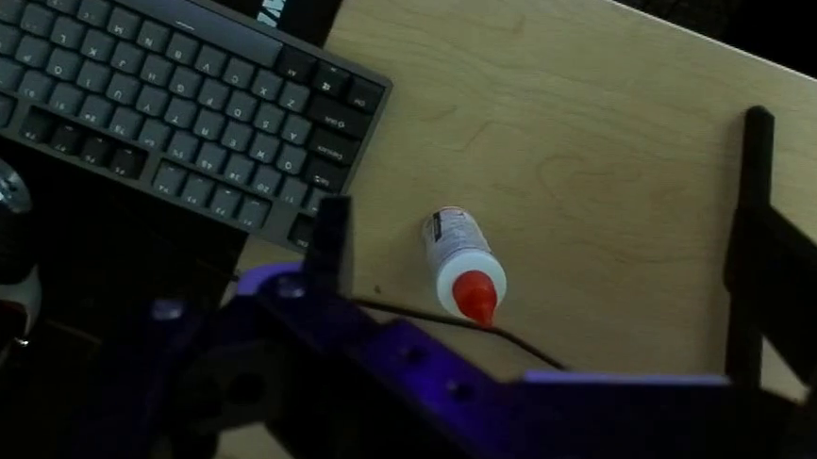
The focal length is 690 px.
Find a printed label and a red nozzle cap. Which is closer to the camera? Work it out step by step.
Printed label: pixel (458, 237), depth ≈ 43.9 cm
Red nozzle cap: pixel (475, 295), depth ≈ 39.0 cm
Depths: 39.0 < 43.9
Closer to the camera: red nozzle cap
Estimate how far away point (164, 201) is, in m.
0.49
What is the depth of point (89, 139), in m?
0.44
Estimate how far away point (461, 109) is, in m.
0.49
